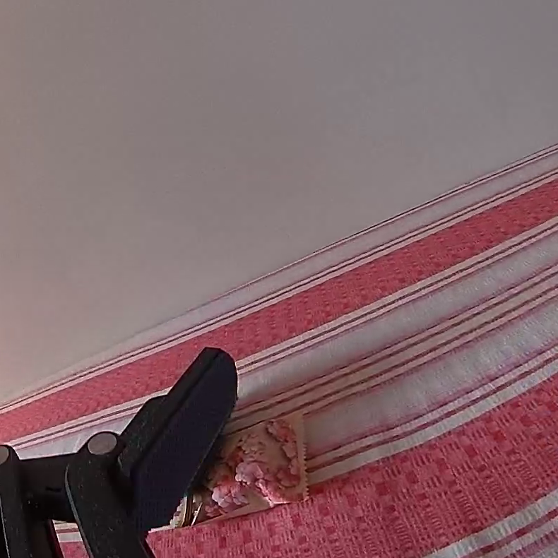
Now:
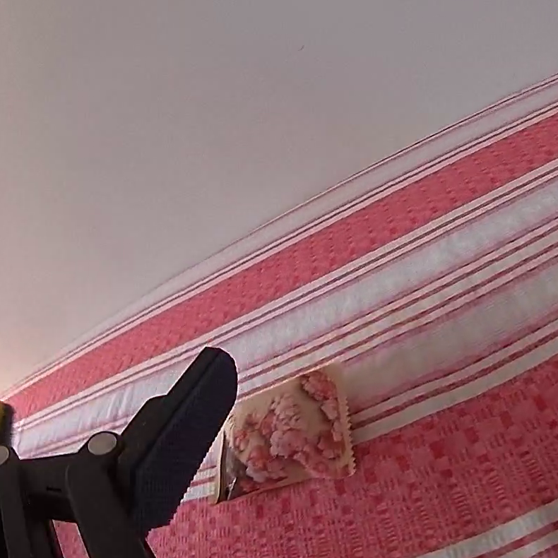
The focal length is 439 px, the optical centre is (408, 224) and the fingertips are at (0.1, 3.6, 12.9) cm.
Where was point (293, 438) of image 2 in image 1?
[256, 467]
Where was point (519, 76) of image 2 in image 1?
[468, 169]
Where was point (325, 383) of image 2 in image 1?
[287, 429]
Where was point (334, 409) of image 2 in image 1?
[293, 449]
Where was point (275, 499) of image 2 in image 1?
[237, 531]
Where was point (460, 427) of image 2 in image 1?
[401, 471]
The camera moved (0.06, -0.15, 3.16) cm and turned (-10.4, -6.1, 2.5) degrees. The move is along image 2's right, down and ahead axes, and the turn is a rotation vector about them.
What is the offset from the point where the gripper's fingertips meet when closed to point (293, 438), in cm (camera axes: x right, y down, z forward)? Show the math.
Match in image 1: (256, 467)
Lens distortion: too large to triangulate
Depth by eye ≈ 14.7 cm
Right of the camera ≈ -4.4 cm
Down from the camera ≈ 8.1 cm
Offset = (right, down, depth) − fingertips = (-4.4, 8.1, 14.7) − (0.1, 3.6, 12.9) = (-4.5, 4.5, 1.8) cm
Would the fingertips close on that exact spot? no
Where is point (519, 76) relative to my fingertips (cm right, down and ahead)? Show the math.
Match in image 1: (468, 169)
Lens distortion: too large to triangulate
Depth by eye ≈ 32.6 cm
Right of the camera ≈ 8.8 cm
Down from the camera ≈ -11.7 cm
Offset = (right, down, depth) − fingertips = (8.8, -11.7, 32.6) − (0.1, 3.6, 12.9) = (8.7, -15.3, 19.7) cm
Would the fingertips close on that exact spot? no
